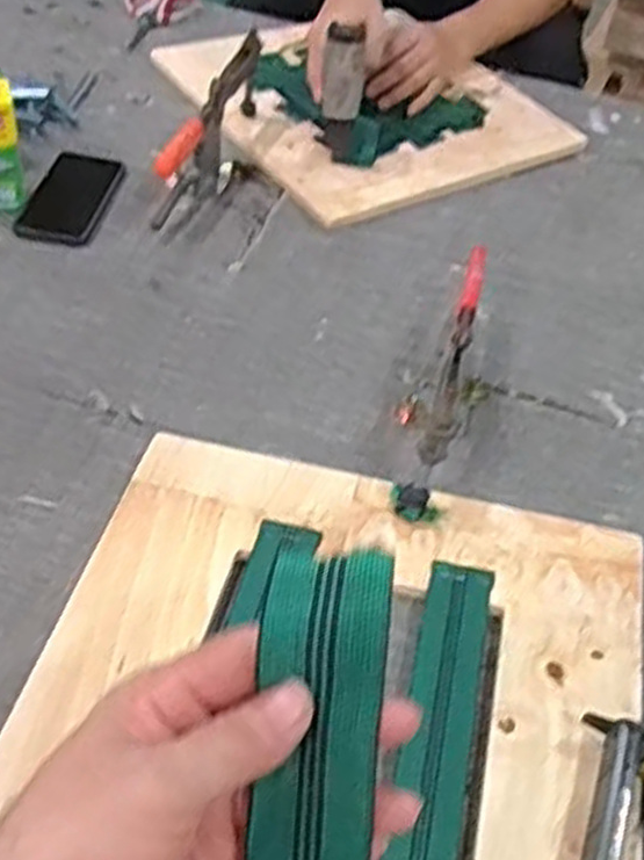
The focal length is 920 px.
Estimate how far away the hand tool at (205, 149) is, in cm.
102.8
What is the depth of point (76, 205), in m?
0.994
